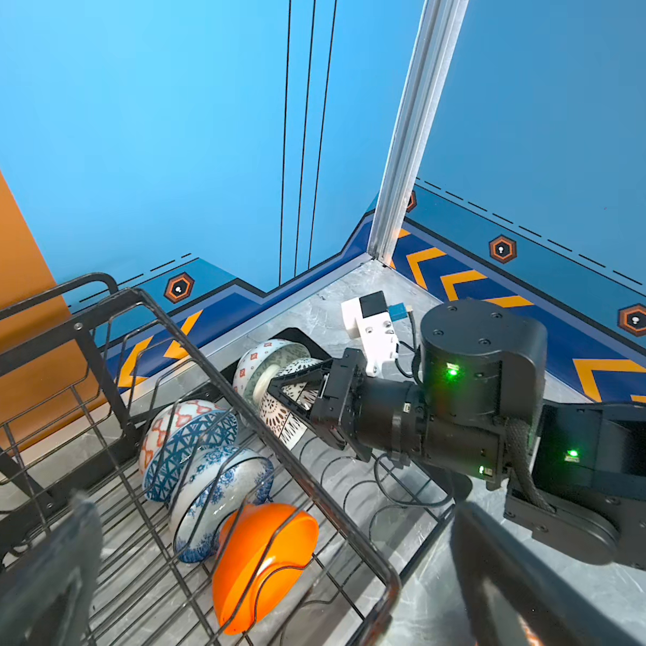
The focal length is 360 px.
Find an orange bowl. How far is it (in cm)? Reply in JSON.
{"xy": [282, 561], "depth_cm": 32.0}
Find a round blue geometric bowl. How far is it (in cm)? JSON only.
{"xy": [167, 465], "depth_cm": 35.3}
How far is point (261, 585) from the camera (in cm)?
31.1
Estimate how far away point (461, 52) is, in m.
0.54
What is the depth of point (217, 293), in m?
0.57
